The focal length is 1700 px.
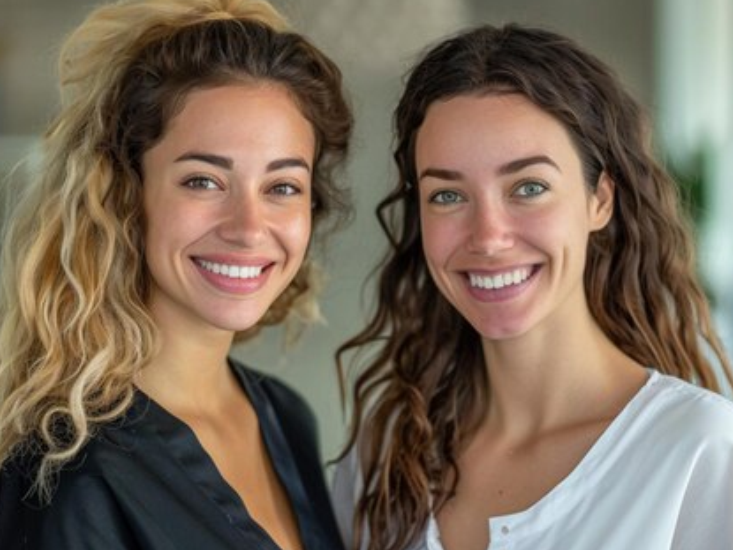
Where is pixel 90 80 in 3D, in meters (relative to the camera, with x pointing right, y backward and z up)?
(-0.33, -2.08, 0.24)

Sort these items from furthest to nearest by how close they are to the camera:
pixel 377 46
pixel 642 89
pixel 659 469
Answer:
pixel 642 89, pixel 377 46, pixel 659 469

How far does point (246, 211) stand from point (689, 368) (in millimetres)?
618

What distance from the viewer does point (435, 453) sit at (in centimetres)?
220

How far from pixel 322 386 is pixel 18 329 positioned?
275 centimetres

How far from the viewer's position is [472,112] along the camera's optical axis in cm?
204

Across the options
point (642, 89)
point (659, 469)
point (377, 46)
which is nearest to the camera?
point (659, 469)

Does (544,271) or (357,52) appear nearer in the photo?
(544,271)

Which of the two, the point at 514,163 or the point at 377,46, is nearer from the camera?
the point at 514,163

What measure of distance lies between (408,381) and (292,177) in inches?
14.4

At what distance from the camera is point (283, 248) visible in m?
2.09

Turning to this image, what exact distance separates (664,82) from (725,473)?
3.93 metres

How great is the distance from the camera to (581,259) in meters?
2.08

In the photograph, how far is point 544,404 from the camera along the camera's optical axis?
2.13 meters

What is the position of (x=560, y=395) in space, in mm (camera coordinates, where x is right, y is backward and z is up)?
(243, -2117, -150)

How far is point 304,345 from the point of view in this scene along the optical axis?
4.72 m

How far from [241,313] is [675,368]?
22.3 inches

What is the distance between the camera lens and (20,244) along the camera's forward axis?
206cm

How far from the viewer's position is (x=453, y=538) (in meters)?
2.09

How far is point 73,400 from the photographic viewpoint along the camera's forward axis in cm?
193

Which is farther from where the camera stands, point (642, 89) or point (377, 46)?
point (642, 89)

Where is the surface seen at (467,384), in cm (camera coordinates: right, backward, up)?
(14, -229, -15)

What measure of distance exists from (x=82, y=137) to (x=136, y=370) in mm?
288
